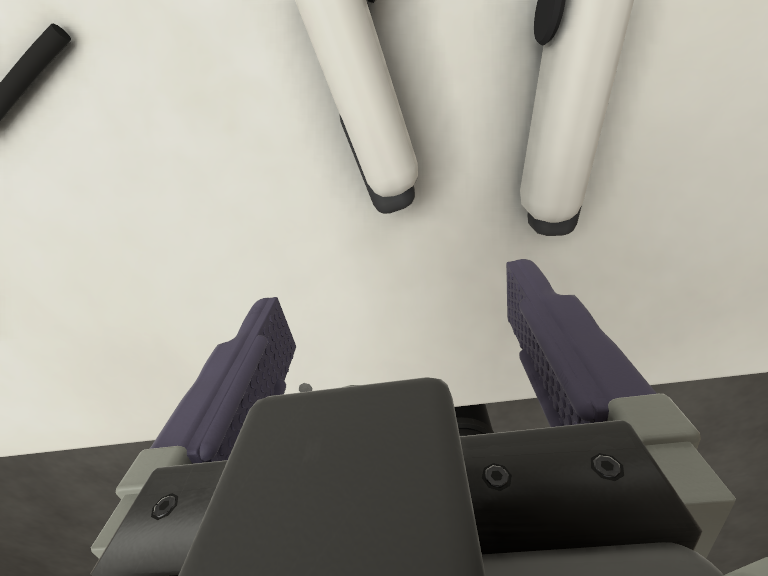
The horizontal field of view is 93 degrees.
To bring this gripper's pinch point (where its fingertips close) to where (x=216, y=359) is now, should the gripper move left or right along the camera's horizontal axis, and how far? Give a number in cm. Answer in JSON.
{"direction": "left", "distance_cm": 6.0}

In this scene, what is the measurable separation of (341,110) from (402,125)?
0.04 meters

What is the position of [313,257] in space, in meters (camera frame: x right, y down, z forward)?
(-0.066, -0.029, 0.346)

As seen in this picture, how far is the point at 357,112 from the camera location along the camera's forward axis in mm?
237

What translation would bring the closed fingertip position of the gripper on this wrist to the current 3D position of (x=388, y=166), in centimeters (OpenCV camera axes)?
(-0.1, -9.2, 9.4)

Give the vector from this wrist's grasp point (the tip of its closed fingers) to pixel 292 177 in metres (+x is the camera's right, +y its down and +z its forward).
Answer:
(-0.081, -0.101, 0.151)

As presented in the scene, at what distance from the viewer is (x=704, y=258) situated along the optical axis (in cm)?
33.8

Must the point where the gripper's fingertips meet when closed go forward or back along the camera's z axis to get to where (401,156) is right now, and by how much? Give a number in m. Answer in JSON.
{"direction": "forward", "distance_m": 0.093}

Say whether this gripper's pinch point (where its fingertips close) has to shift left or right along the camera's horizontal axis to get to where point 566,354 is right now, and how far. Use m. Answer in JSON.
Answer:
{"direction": "right", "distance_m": 0.044}

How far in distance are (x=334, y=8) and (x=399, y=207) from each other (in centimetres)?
12.7

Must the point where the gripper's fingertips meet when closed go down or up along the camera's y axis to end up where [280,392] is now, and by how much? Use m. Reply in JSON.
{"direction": "down", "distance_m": 0.031}

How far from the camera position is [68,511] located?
1.94 meters

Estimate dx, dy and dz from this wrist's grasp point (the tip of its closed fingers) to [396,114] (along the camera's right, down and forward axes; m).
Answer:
(0.004, -0.123, 0.085)

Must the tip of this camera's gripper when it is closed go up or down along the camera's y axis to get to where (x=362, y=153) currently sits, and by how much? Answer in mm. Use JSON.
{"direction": "up", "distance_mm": 100}

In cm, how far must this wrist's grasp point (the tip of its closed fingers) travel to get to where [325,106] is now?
19.8

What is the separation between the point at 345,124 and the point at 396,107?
0.117 ft

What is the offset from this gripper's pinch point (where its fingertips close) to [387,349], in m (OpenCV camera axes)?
(0.000, 0.059, 0.241)

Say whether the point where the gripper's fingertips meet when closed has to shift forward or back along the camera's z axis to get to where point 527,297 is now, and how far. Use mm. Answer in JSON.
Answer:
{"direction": "back", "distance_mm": 35}

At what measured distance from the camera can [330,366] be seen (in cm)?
41.3

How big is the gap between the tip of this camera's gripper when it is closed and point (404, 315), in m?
0.22
